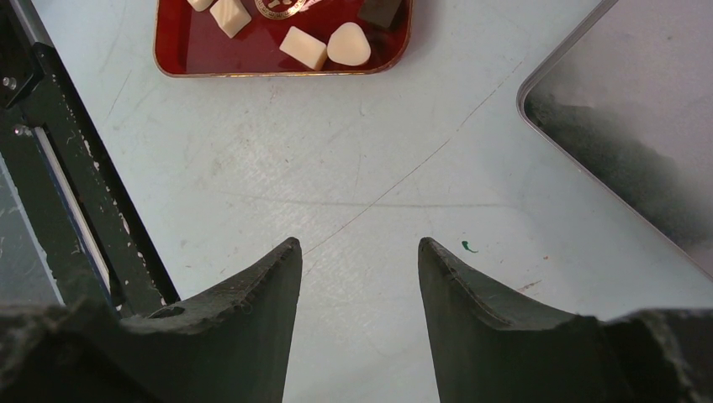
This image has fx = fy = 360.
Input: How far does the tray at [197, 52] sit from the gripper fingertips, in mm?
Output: 292
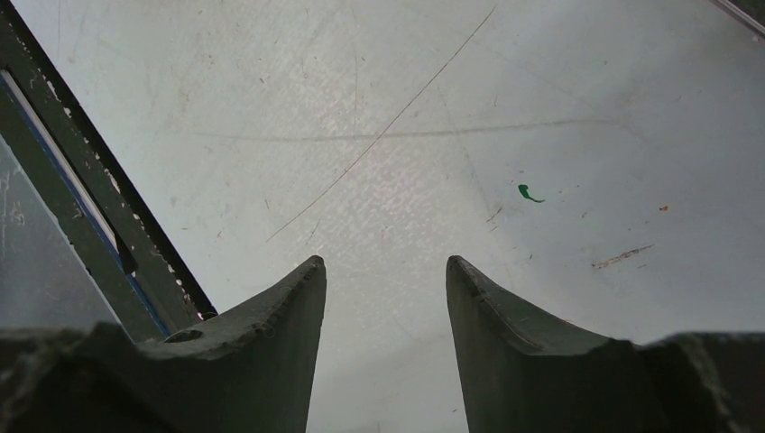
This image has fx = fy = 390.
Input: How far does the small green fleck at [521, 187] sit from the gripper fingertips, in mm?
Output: 74
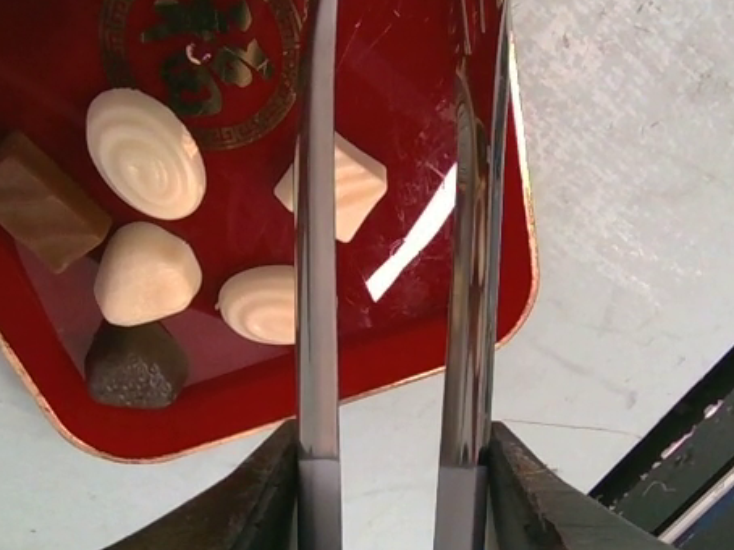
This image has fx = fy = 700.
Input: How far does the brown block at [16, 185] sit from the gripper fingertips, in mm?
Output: 124
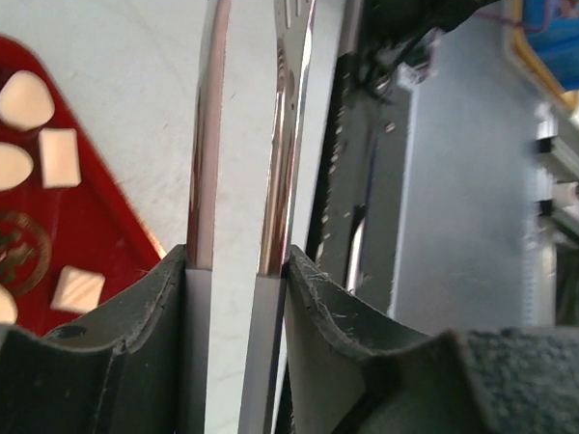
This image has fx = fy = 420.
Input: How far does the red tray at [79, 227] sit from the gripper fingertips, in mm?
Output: 175
